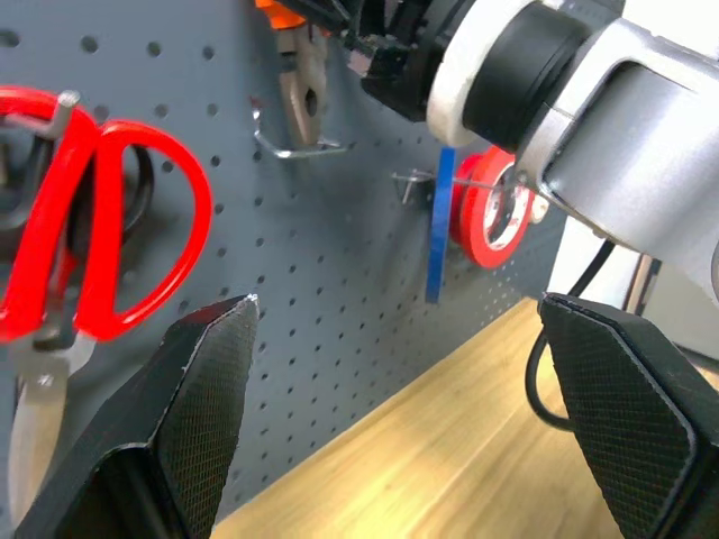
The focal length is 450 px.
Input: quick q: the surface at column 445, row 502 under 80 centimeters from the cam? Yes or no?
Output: yes
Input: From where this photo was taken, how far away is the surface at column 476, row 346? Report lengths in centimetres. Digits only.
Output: 52.8
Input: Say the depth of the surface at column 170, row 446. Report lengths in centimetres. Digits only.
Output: 6.1
